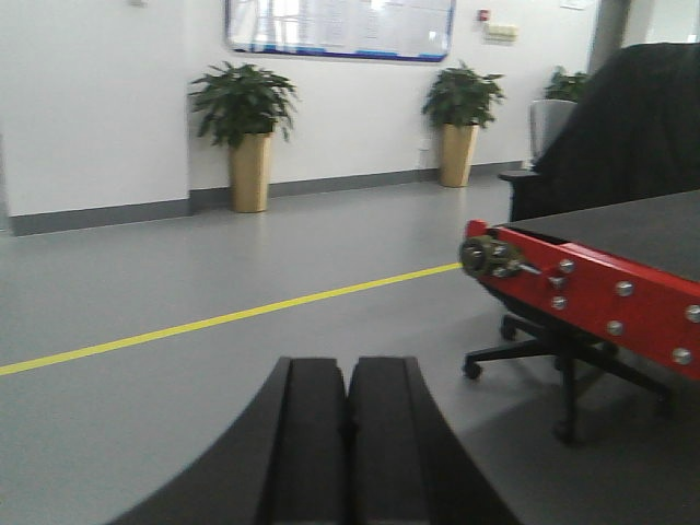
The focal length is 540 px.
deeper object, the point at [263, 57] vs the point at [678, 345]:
The point at [263, 57]
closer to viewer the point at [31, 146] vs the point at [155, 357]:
The point at [155, 357]
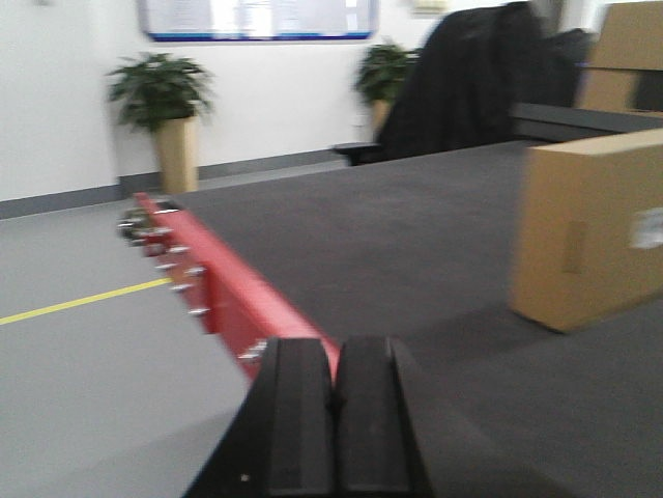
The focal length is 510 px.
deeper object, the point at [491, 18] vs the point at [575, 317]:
The point at [491, 18]
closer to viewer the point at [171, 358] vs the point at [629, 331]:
The point at [629, 331]
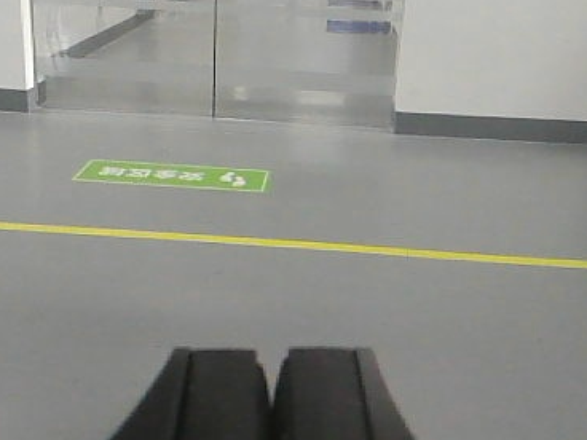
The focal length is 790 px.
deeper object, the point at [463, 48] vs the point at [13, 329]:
The point at [463, 48]
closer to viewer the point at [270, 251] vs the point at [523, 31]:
The point at [270, 251]
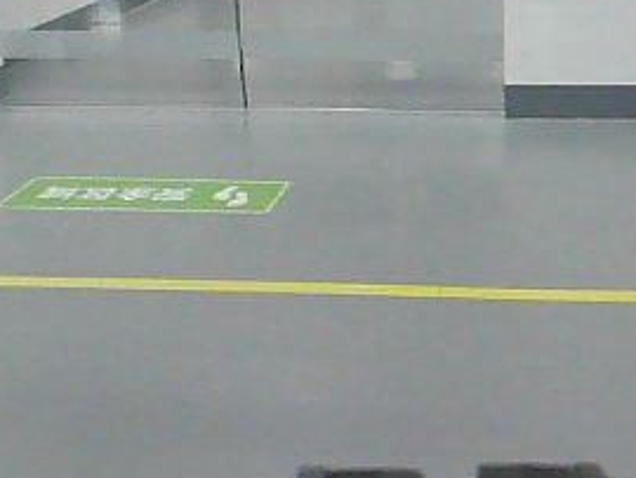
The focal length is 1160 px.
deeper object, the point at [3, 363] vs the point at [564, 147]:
The point at [564, 147]
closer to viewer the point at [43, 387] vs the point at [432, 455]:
The point at [432, 455]
